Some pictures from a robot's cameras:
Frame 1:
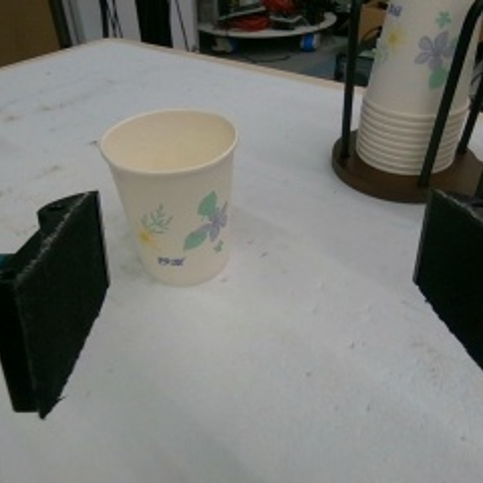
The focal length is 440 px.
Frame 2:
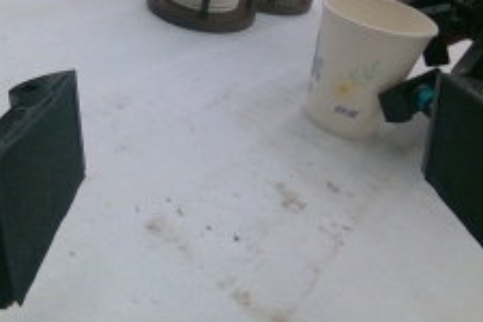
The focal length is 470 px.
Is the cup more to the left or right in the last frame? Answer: right
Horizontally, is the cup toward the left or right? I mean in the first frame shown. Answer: left
